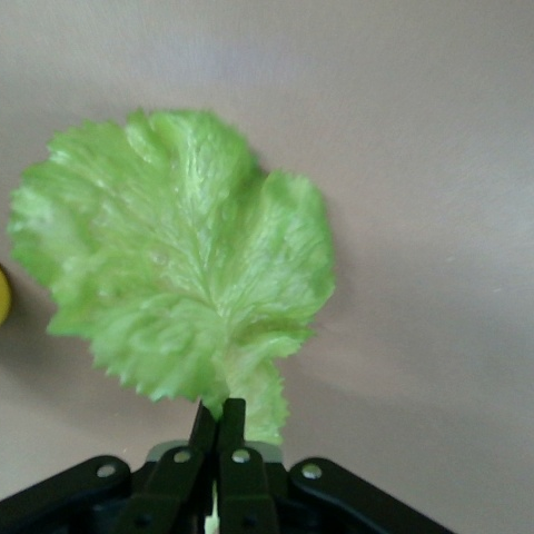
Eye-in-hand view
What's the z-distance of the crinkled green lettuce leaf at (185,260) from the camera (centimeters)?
Roughly 15.6 centimeters
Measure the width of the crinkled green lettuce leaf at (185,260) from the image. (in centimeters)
Roughly 11.9 centimeters
